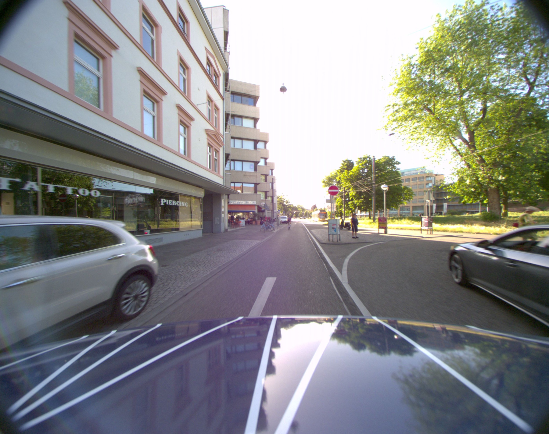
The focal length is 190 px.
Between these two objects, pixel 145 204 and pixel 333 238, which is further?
pixel 333 238

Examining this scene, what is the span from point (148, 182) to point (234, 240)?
6.34m

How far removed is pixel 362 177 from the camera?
35.0 metres

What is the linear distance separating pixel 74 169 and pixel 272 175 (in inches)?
2011

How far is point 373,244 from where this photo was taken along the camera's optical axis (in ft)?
34.0

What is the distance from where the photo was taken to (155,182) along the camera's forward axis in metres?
9.17

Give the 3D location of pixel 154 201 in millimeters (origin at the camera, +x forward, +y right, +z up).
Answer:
(12351, -7740, 1135)

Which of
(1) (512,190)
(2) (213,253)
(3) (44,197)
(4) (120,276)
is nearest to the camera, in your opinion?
(4) (120,276)

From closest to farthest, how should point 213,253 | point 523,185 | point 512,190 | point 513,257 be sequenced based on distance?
point 513,257, point 213,253, point 512,190, point 523,185

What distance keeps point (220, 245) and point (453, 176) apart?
88.3ft

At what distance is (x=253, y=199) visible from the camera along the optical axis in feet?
112

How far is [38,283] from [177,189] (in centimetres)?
969

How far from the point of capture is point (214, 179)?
1597 cm

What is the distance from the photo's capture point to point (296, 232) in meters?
19.8

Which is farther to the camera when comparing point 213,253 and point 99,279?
point 213,253

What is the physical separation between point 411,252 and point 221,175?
15.2 metres

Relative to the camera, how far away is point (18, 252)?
1.87 m

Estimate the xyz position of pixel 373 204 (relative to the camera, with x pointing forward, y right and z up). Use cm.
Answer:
(3454, 1756, 256)

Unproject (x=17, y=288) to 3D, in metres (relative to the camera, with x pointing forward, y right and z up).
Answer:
(1.80, -2.41, -0.65)

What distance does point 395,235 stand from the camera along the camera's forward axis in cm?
1390

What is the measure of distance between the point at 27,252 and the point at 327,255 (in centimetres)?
773

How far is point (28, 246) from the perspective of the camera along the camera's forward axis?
1.98 m

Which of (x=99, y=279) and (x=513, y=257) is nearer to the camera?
(x=99, y=279)
